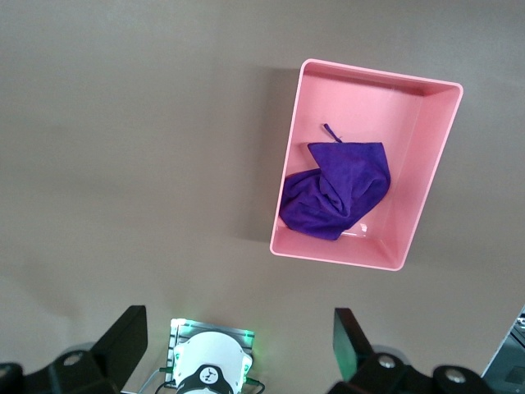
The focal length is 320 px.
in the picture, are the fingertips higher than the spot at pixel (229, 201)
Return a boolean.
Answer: False.
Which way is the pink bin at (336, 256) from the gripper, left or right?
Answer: Right.
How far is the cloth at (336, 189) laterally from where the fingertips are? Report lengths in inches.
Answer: 5.5 in right.
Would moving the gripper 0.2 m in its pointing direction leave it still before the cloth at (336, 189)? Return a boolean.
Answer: True
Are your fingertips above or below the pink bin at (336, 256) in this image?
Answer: Below.
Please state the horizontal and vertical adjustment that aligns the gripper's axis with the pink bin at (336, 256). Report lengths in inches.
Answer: 5.7 in right; 3.6 in down.
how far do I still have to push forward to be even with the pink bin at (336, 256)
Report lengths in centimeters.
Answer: 40.0 cm.
